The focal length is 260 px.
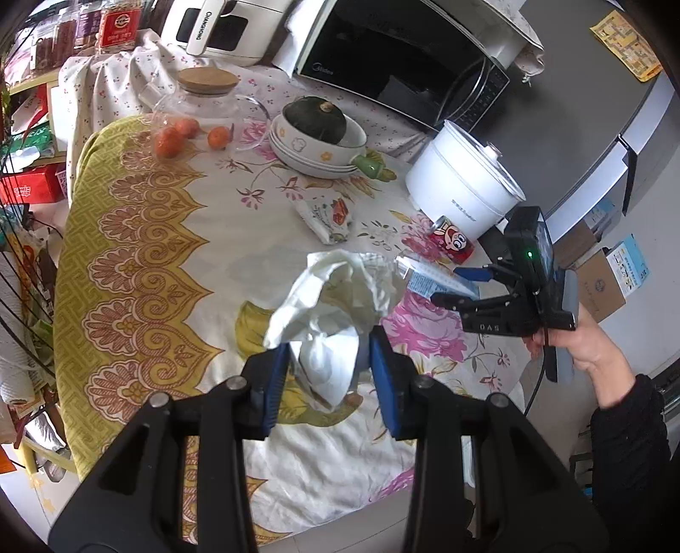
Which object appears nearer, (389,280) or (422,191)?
(389,280)

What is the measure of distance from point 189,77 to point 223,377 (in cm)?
33.1

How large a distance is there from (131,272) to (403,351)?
31.1 centimetres

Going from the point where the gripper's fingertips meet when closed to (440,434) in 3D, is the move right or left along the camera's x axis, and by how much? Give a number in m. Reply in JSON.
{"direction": "right", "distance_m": 0.029}

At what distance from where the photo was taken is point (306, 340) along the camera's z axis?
10.4 cm

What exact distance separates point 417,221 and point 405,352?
0.272 metres

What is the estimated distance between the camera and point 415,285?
1.020ft

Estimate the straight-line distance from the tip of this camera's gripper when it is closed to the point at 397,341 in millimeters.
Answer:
197

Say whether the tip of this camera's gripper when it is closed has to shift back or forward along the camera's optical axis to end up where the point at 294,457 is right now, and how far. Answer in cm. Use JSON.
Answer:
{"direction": "forward", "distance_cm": 4.9}

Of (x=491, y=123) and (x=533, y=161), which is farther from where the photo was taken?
(x=491, y=123)

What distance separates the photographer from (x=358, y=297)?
0.354 ft

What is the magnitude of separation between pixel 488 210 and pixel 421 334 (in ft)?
0.928

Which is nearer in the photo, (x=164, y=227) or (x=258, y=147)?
(x=164, y=227)

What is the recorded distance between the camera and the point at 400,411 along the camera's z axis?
0.067 meters

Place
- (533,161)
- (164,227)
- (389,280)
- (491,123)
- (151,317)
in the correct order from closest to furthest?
(389,280), (151,317), (164,227), (533,161), (491,123)

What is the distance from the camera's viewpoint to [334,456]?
0.631 feet

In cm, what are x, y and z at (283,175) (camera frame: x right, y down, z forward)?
(-6.8, -14.0, 37.7)

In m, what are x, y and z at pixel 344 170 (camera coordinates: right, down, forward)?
(0.025, -0.152, 0.390)

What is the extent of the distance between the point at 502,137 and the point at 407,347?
0.709 meters

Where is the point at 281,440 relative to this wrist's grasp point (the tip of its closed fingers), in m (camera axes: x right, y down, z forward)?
(-0.040, 0.112, 0.054)

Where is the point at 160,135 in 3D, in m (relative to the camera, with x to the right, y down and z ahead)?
(-0.235, -0.184, 0.274)

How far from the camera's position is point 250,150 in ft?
1.240

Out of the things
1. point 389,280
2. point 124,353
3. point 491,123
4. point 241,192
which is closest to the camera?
point 389,280

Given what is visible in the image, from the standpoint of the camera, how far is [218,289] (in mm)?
237

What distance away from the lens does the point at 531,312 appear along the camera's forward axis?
0.189m

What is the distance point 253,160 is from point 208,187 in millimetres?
101

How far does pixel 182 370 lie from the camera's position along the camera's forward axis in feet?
0.594
